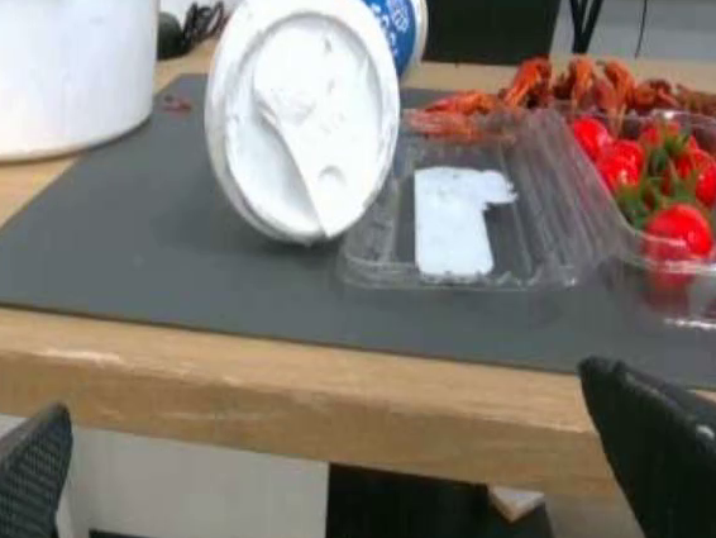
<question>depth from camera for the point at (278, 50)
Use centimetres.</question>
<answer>Roughly 26.4cm</answer>
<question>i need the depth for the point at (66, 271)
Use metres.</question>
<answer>Roughly 0.262m</answer>
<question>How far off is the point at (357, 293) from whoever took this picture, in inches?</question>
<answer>Roughly 10.5in</answer>
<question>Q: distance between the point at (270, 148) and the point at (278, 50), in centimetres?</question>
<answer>Roughly 3.1cm</answer>
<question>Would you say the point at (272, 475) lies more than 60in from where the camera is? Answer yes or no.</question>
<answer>No</answer>
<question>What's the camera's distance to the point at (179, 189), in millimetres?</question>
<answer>Roughly 350mm</answer>
